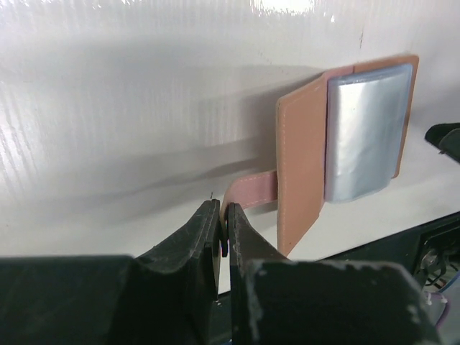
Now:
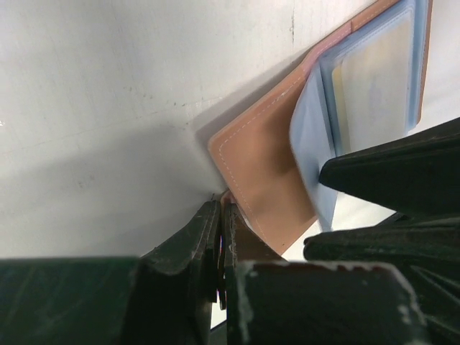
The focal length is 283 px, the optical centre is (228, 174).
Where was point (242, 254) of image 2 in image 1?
on the gripper
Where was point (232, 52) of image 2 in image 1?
[321, 48]
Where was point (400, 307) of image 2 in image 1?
on the gripper
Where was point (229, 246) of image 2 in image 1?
on the gripper
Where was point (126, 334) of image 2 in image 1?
on the gripper
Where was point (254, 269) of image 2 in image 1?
on the gripper
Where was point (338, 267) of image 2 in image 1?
on the gripper
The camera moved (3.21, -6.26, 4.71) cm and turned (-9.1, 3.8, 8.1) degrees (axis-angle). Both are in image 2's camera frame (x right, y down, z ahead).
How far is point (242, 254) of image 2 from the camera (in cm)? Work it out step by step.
Match in image 1: it moves with the camera, so can't triangulate
Depth by eye ≈ 7.8 cm
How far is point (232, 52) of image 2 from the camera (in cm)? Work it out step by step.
Match in image 1: (321, 48)
Lens distortion: small
Without the rotation = (321, 48) rotated by (9.1, -3.8, -8.1) degrees = (285, -19)
Parallax in y = -19 − 52 = -71 px
Pixels from centre = -19 − 174 = -193 px
Depth = (focal length × move down − pixels from centre × move ahead) / parallax = (283 × (-6.26) − (-193) × 4.71) / (-71) = (-1771.58 − (-909.03)) / (-71) = -862.55 / (-71) = 12.1 cm
